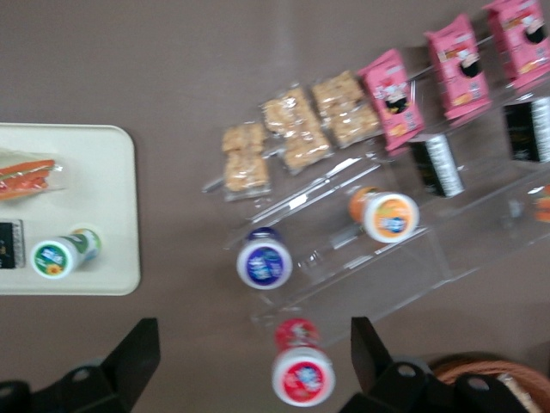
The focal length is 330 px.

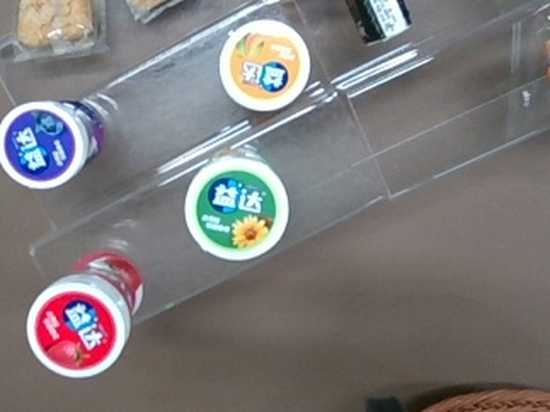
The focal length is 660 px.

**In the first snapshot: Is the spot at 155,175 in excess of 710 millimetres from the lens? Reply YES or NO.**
NO

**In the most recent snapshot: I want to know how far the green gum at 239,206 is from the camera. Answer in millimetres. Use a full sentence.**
Measured from the camera, the green gum at 239,206 is 346 millimetres away.

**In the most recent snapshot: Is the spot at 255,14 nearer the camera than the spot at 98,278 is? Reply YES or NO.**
NO

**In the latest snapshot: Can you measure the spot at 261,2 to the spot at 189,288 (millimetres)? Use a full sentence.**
From the spot at 261,2 to the spot at 189,288 it is 258 millimetres.

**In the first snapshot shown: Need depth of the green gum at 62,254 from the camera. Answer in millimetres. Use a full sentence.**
Seen from the camera, the green gum at 62,254 lies at a depth of 440 millimetres.

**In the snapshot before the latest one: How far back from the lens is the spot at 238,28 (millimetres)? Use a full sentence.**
In camera coordinates, the spot at 238,28 has a depth of 482 millimetres.

